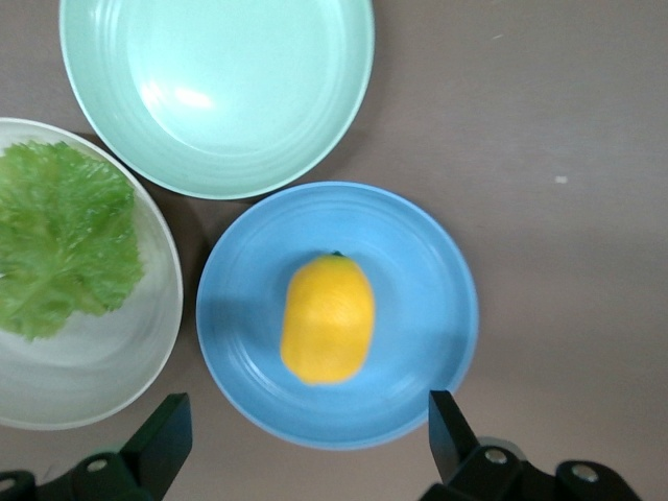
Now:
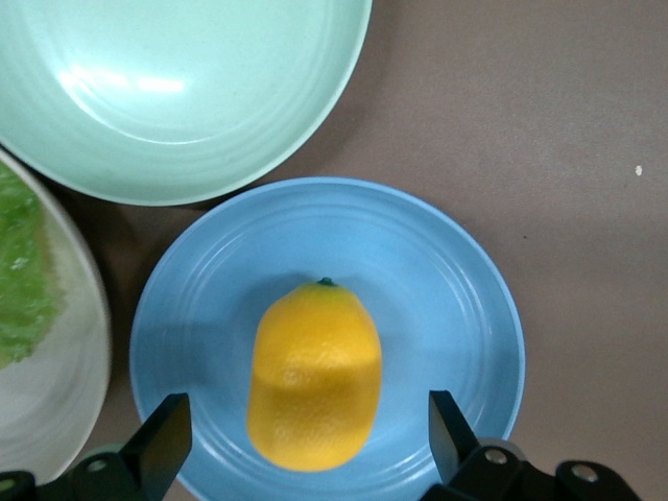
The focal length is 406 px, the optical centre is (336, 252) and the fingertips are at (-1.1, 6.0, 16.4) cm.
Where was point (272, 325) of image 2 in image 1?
[300, 280]
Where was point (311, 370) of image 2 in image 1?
[327, 311]
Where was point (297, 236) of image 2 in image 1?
[316, 223]
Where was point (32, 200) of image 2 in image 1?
[130, 195]
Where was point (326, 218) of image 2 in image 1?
[337, 210]
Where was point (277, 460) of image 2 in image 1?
[302, 371]
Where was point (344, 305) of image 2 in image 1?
[350, 269]
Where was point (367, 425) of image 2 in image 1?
[364, 351]
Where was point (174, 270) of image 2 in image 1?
[230, 246]
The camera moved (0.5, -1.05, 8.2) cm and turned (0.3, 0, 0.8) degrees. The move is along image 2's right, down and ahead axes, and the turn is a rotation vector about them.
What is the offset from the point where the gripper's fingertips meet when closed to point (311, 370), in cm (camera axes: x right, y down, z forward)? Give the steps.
Same point in image 1: (327, 311)
Lens distortion: small
Corrected for the turn = (327, 311) rotated by (-0.3, 0, -0.8) degrees = (328, 313)
Parallax in y = 313 - 370 = -57 px
Pixels from centre = 313 - 252 = 61 px
Depth = (focal length · move down - pixels from centre · move ahead) / parallax = (406 · (-1.05) - 61 · 8.2) / (-57) = (-426.3 - 500.2) / (-57) = -926.5 / (-57) = 16.3 cm
Right of the camera = (x - centre x) · depth / focal length = (311 - 336) · 16.3 / 406 = -1.0 cm
Down from the camera = (y - centre y) · depth / focal length = (370 - 252) · 16.3 / 406 = 4.7 cm
From the fingertips = (right, down, depth) - fingertips = (-1.0, 4.7, 16.3) - (-1.1, 6.0, 16.4) = (0.1, -1.3, -0.1) cm
Would the fingertips close on that exact spot? maybe
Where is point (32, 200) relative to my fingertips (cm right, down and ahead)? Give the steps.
Same point in image 1: (130, 195)
Lens distortion: small
Corrected for the turn = (130, 195) rotated by (-0.3, 0, -0.8) degrees = (129, 200)
Parallax in x = 129 - 32 = 97 px
Pixels from centre = 129 - 336 = -207 px
Depth = (focal length · move right - pixels from centre · move ahead) / parallax = (406 · 0.5 - (-207) · 8.2) / 97 = (203 - (-1697.4)) / 97 = 1900.4 / 97 = 19.6 cm
Right of the camera ≈ -14.9 cm
Down from the camera ≈ -2.5 cm
From the fingertips = (right, down, depth) - fingertips = (-14.9, -2.5, 19.6) - (-1.1, 6.0, 16.4) = (-13.8, -8.5, 3.2) cm
Would the fingertips close on that exact spot? no
